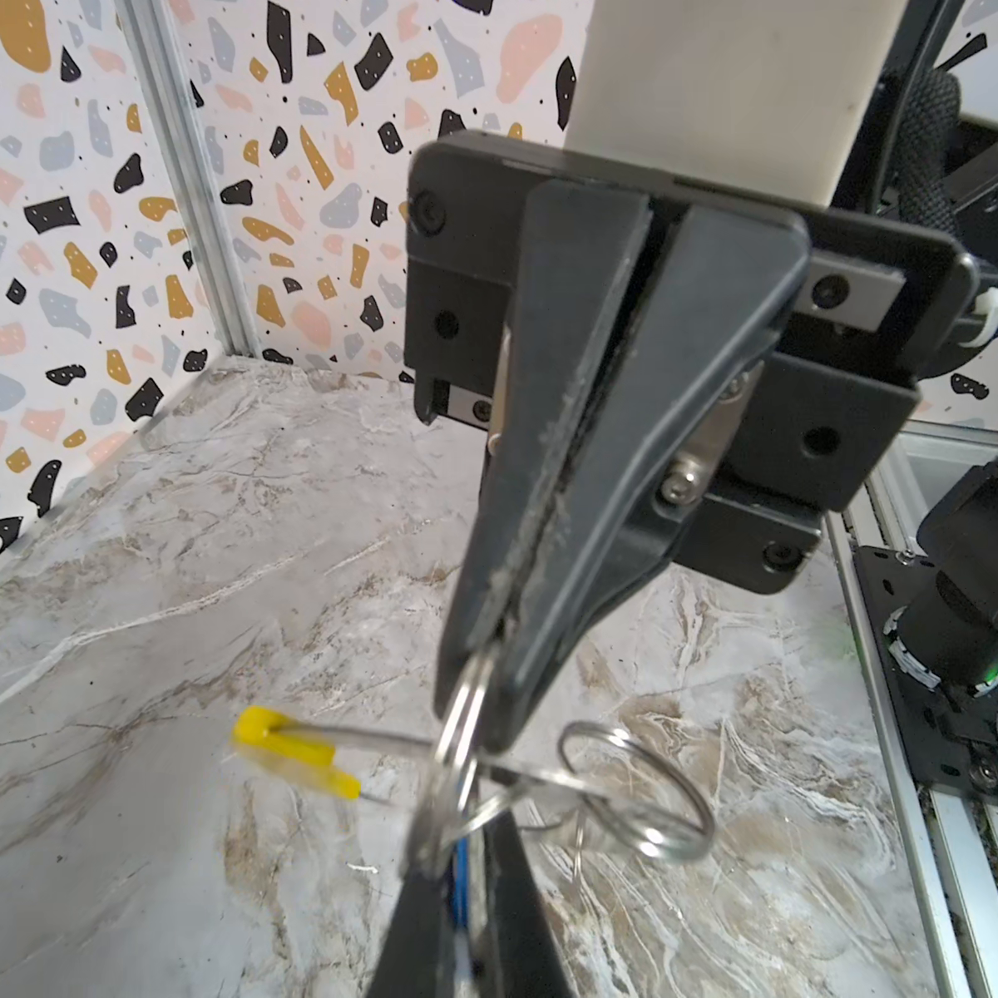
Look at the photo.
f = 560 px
Please find the distance between the blue key located at column 457, row 891 and the gripper's fingertips.
1.7 cm
